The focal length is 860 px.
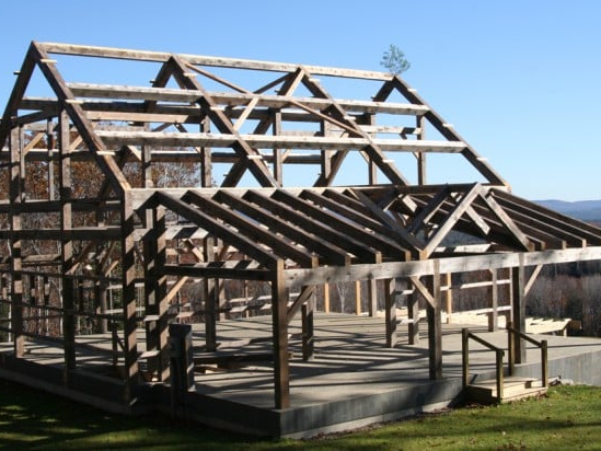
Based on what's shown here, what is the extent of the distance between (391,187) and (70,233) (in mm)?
5655

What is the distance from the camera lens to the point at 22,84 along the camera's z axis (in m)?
15.3

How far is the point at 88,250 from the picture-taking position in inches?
622

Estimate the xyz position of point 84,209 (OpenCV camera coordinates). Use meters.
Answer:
(-3.93, -0.29, 15.81)

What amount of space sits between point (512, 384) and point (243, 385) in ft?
12.8

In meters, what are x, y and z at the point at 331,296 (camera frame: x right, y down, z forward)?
(1.92, 4.42, 54.07)

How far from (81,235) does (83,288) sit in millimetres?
3893

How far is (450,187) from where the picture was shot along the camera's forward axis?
572 inches

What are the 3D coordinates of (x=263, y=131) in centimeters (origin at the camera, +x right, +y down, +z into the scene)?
(-74, -185, 1714)

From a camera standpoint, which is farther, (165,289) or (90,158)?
(90,158)

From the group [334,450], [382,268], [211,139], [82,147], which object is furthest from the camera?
[82,147]

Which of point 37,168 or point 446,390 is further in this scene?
point 37,168

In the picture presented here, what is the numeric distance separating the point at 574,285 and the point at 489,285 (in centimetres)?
5342

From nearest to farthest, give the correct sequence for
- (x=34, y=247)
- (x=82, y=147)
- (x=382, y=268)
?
1. (x=382, y=268)
2. (x=82, y=147)
3. (x=34, y=247)

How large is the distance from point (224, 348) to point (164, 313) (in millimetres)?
3596

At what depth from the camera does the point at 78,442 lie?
10.8m

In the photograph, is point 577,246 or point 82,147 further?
point 82,147

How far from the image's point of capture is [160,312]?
40.2 ft

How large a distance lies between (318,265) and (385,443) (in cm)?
237

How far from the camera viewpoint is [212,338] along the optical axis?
15.2 m

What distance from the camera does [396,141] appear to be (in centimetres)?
1708

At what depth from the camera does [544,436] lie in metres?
10.3

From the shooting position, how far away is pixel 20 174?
1531 cm
